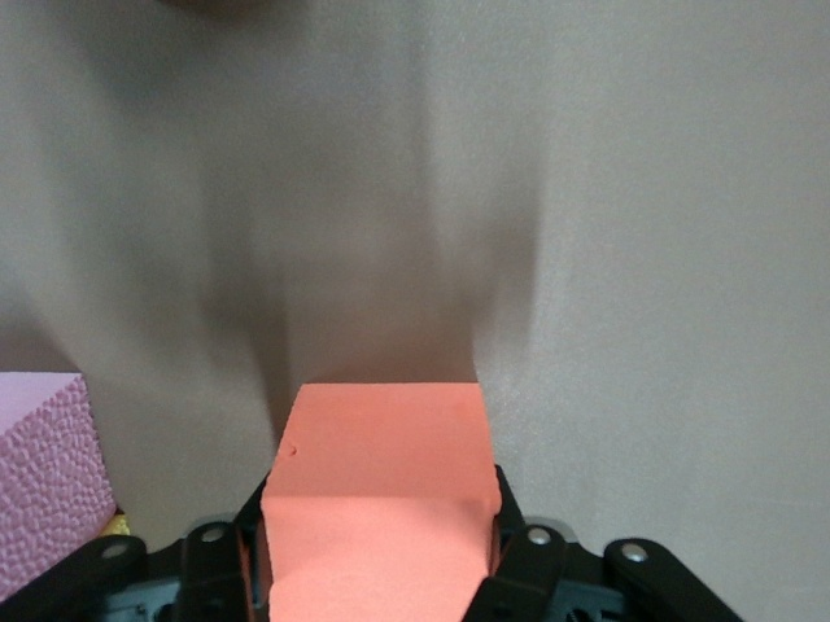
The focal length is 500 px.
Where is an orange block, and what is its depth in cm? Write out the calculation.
Location: (381, 499)
Endpoints: (262, 502), (499, 502)
Span in the image = 499 - 262 = 237 px
True span ≈ 5.7 cm
Distance from the camera = focal length · true span / span in the image = 500 · 5.7 / 237 = 12.0 cm
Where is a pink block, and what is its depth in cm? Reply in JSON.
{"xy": [56, 493], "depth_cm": 15.9}
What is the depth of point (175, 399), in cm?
17.5
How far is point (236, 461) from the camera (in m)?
0.184
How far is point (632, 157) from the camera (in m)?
0.149
